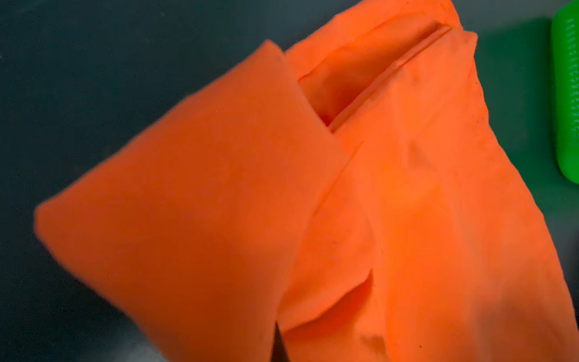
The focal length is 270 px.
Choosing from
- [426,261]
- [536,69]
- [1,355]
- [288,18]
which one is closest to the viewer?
[1,355]

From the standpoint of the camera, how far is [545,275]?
271 millimetres

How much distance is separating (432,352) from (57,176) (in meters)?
0.22

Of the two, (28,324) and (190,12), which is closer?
(28,324)

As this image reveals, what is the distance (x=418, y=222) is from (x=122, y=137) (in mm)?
172

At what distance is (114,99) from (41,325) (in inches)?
3.38

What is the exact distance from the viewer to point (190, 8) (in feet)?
0.41

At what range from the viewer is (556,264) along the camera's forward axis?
0.28 metres

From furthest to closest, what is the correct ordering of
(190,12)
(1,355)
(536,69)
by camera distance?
(536,69) → (190,12) → (1,355)

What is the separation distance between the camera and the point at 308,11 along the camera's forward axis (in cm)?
16.3

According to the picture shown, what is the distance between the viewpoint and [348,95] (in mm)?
154

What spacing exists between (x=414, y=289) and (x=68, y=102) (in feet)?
0.66

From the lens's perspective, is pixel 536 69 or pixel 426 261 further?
pixel 536 69

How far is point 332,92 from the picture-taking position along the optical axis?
15.1cm

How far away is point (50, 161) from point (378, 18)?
7.48 inches

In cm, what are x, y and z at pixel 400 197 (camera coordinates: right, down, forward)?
(6.4, 0.9, 17.2)

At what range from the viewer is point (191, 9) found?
0.12m

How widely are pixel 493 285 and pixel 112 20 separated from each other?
292 millimetres

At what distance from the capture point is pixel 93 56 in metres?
0.10

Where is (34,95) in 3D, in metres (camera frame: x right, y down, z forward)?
(-0.096, -0.030, 0.089)

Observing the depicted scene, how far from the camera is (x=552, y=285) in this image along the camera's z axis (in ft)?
0.90

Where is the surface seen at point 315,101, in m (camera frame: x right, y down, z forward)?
(0.013, -0.039, 0.145)

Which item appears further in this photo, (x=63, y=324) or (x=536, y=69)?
(x=536, y=69)
